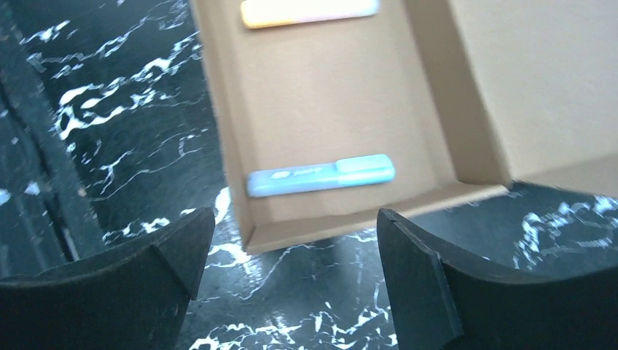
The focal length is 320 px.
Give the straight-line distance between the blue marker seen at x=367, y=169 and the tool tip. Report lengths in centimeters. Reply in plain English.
Roughly 11.9 cm.

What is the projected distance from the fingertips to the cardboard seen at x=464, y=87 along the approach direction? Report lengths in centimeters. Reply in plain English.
11.9 cm or so.

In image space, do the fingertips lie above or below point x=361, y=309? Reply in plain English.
The fingertips appear above point x=361, y=309 in the image.

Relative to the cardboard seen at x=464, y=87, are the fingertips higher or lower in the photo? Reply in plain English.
The fingertips are lower in the photo.

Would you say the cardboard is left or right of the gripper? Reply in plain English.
Looks like right.

